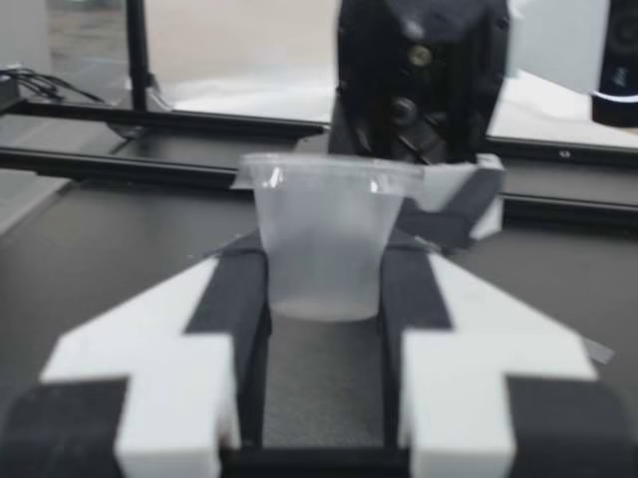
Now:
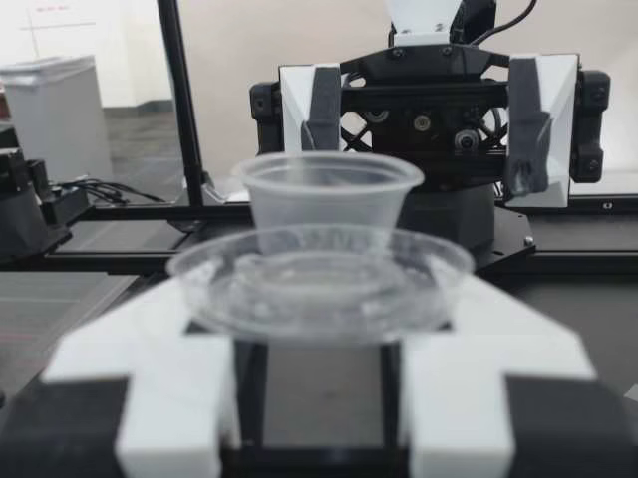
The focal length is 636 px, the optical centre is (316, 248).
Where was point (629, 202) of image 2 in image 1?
[587, 152]
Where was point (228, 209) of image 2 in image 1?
[174, 118]
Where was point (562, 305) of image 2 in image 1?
[513, 249]
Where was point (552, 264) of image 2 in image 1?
[507, 207]
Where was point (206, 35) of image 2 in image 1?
out of view
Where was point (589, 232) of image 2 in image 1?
[545, 178]
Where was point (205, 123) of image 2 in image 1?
[156, 21]
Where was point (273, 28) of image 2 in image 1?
out of view
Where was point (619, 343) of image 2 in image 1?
[566, 292]
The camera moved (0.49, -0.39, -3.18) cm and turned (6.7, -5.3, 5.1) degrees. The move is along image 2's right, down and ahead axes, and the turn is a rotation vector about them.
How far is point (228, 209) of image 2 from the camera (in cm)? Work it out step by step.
Same point in image 1: (174, 118)
Lens distortion: small
Corrected for the turn = (174, 118) rotated by (-6.7, 5.3, -5.1) degrees = (229, 206)
Parallax in y = 206 - 209 = -3 px, too small to triangulate
Depth ≈ 84.6 cm
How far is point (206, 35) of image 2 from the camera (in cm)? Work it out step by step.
Same point in image 1: out of view, so can't triangulate
Depth ≈ 85.0 cm
